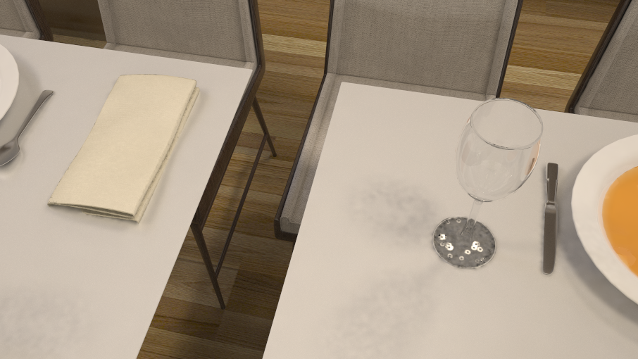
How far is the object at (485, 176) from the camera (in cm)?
74.3
